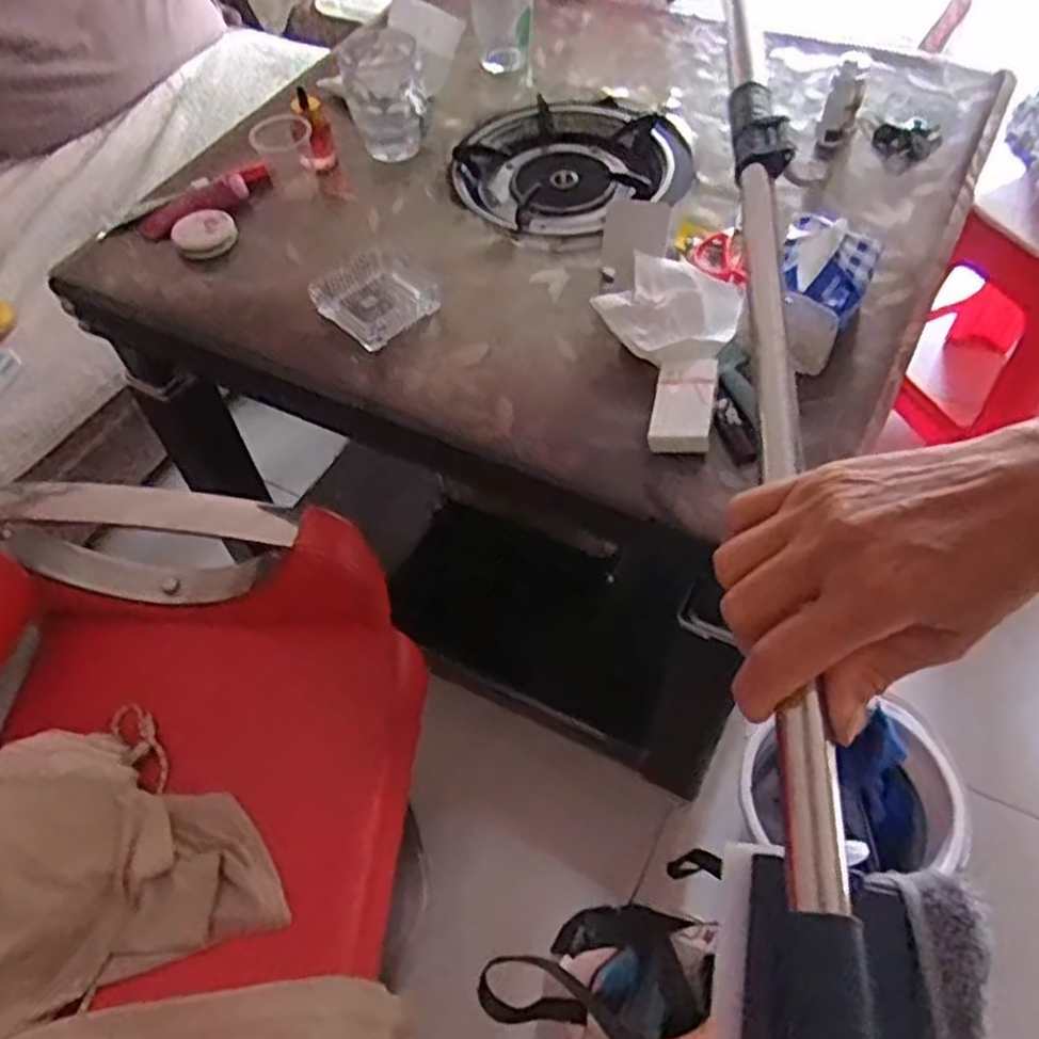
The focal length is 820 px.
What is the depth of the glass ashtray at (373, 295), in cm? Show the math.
Endpoints: (336, 326), (418, 270)
Physical span ≈ 10.7 cm
Span in the image = √((418 − 336)² + (326 − 270)²) = 99 px
Distance = focal length × physical span ÷ span in the image = 820 × 10.7 ÷ 99 = 88.6 cm
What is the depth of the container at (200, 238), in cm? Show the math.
Endpoints: (170, 235), (238, 235)
Physical span ≈ 8.1 cm
Span in the image = 238 − 170 = 68 px
Distance = focal length × physical span ÷ span in the image = 820 × 8.1 ÷ 68 = 97.7 cm
